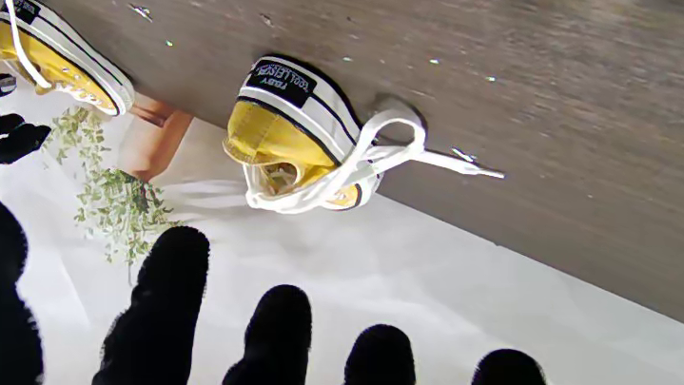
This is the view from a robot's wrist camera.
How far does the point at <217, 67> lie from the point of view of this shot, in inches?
I'd estimate 15.9 in.

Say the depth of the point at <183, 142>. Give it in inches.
The point at <183, 142> sits about 25.4 in away.

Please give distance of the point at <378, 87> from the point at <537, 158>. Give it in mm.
My estimate is 94 mm.

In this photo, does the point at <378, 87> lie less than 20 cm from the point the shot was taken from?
no

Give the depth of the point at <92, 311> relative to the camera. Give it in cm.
Roughly 63.7 cm from the viewpoint.

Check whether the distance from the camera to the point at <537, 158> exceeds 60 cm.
no

